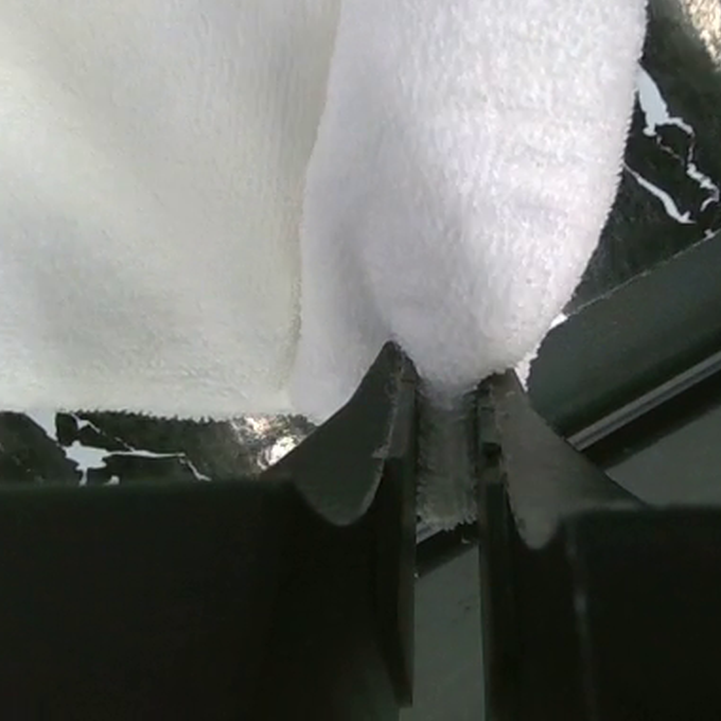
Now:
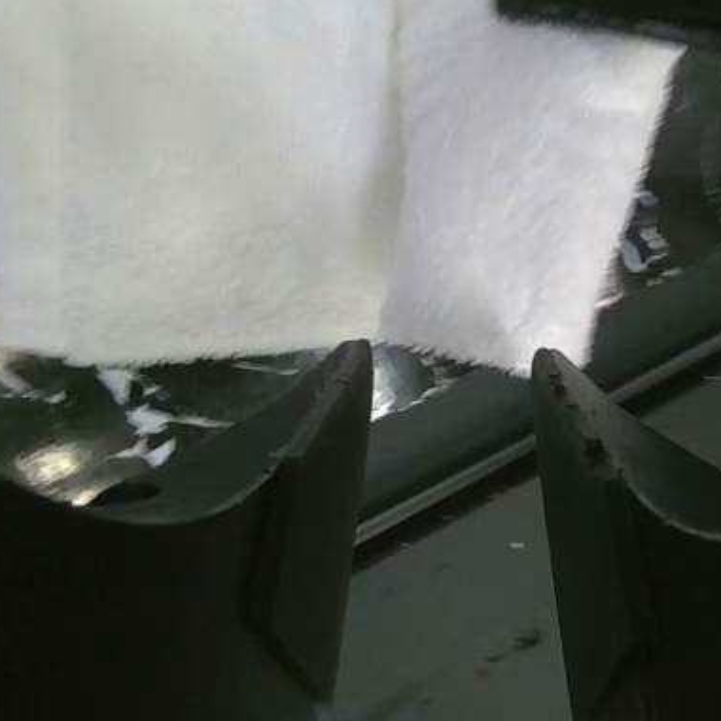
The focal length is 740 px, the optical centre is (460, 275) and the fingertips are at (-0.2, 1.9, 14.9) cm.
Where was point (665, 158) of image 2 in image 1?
[708, 66]
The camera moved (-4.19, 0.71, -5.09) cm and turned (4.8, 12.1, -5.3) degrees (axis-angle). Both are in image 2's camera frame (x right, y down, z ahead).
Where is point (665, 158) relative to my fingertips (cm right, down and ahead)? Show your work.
Same point in image 1: (708, 66)
Lens distortion: small
Corrected for the turn = (708, 66) rotated by (-4.8, -12.1, 5.3) degrees = (555, 155)
Shift in x = 555 - 665 = -110 px
Pixels from centre = 555 - 460 = 95 px
Depth = (focal length * move right - pixels from centre * move ahead) / shift = (740 * (-4.19) - 95 * (-5.09)) / (-110) = (-3100.6 - (-483.55)) / (-110) = -2617.05 / (-110) = 23.8 cm
Right of the camera = (x - centre x) * depth / focal length = (665 - 460) * 23.8 / 740 = 6.6 cm
Down from the camera = (y - centre y) * depth / focal length = (158 - 275) * 23.8 / 740 = -3.8 cm
From the fingertips = (right, down, depth) - fingertips = (6.6, -3.8, 23.8) - (-0.2, 1.9, 14.9) = (6.8, -5.7, 8.9) cm
Is that point where the fingertips would close? no
